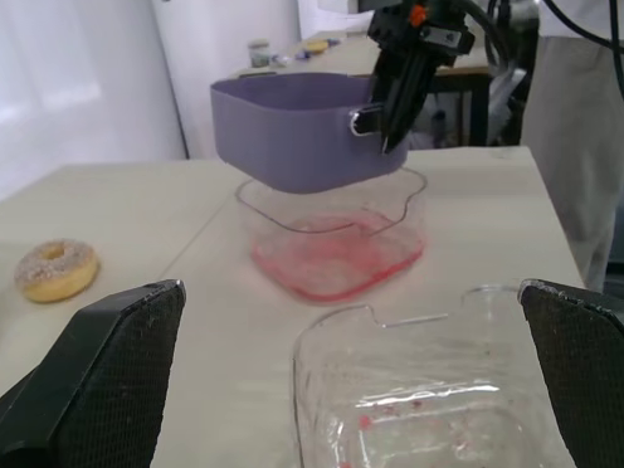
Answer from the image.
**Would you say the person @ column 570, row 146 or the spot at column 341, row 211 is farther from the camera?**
The person @ column 570, row 146.

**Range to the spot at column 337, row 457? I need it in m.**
0.282 metres.

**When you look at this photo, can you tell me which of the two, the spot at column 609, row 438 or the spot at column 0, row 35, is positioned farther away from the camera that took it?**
The spot at column 0, row 35.

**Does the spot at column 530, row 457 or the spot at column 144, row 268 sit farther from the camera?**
The spot at column 144, row 268.

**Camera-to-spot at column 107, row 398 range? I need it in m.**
0.064 metres.

